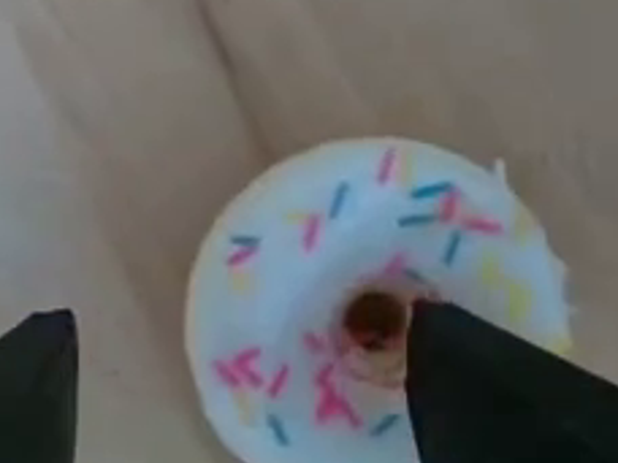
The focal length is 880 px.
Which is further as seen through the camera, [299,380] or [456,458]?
[299,380]

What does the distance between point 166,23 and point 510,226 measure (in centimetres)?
5.6

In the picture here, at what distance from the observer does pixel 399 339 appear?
0.121 m

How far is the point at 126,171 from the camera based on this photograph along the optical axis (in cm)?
13.0

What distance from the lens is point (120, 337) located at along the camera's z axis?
13.3 cm

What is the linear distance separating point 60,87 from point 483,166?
64 millimetres

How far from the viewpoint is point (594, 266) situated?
0.137m

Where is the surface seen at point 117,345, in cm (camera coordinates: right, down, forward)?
(-3.0, 1.7, 13.3)

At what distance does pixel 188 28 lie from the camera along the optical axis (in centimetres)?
12.8

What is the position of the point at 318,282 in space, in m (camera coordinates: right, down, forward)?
(0.001, 0.007, 0.119)

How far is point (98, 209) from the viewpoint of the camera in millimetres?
130

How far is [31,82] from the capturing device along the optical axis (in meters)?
0.127

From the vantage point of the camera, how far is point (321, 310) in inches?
4.67

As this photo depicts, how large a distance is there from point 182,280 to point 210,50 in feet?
0.114

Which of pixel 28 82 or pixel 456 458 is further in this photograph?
pixel 28 82

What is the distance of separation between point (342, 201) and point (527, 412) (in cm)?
4.4
